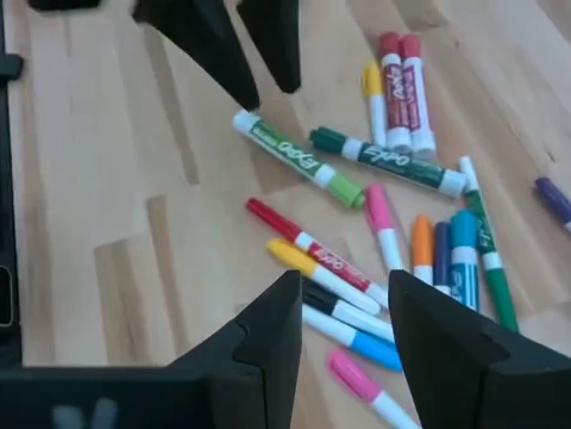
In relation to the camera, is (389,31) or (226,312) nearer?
(226,312)

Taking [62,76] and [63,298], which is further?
[62,76]

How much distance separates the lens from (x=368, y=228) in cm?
28.3

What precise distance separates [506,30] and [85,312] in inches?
16.86

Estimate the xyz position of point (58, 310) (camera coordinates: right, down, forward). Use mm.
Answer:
(-158, 67, 277)

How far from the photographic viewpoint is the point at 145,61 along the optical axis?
36.0 cm

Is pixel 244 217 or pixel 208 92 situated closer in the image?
pixel 244 217

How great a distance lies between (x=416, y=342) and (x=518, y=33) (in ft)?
1.246

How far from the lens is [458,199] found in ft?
0.942

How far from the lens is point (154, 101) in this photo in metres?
0.341

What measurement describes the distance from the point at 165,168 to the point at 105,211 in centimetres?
5.6

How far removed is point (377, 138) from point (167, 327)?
209mm

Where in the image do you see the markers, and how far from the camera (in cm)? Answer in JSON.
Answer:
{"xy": [380, 211], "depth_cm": 27.8}

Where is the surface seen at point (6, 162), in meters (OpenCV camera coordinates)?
(-0.228, -0.042, 0.327)

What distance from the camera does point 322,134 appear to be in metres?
0.300

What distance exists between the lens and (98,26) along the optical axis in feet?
1.250

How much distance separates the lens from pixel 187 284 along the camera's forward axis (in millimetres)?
277

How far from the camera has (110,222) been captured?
0.983ft
